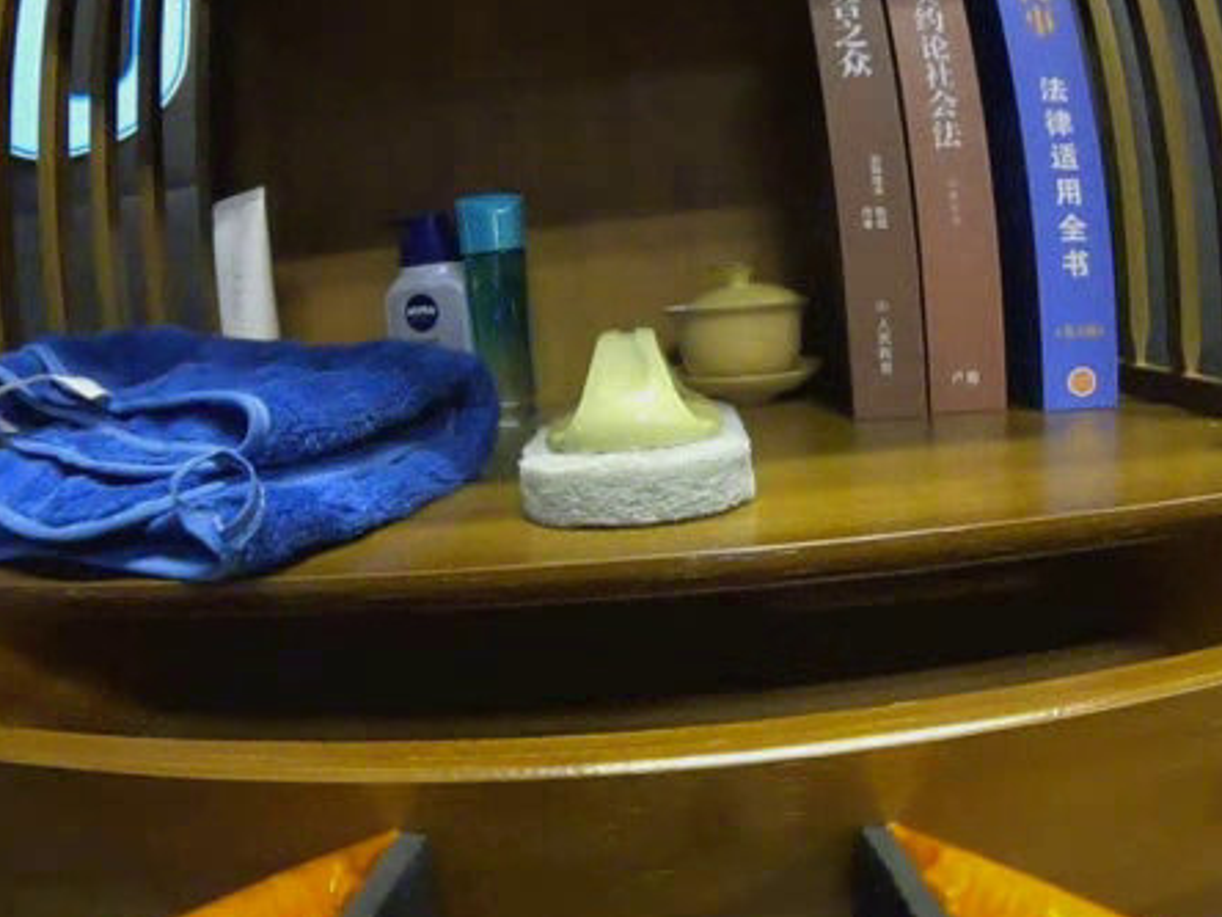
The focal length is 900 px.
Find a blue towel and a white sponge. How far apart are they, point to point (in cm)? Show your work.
Blue towel: at (293, 441), depth ≈ 25.5 cm
White sponge: at (587, 488), depth ≈ 25.4 cm
Offset in the image plane ≈ 9.1 cm
Depth offset = 25.5 − 25.4 = 0.1 cm
Straight-line distance = √(offset in the image plane² + depth offset²) = √(9.1² + 0.1²) = 9.1 cm
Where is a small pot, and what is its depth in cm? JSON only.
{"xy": [733, 318], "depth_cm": 45.0}
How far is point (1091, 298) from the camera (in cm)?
36.7
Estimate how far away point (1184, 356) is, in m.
0.36
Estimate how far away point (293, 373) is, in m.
0.29
